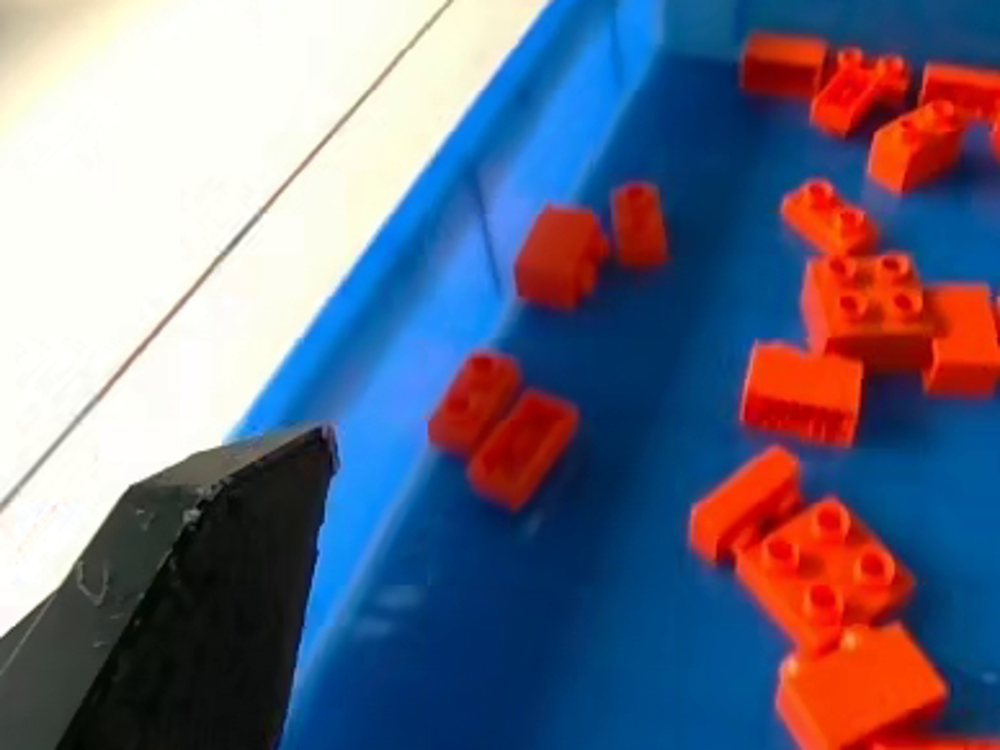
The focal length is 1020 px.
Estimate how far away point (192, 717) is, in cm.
6.8
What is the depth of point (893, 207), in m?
0.333
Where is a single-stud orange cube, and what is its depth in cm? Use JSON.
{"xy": [485, 380], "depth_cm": 27.3}
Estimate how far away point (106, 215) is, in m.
0.344
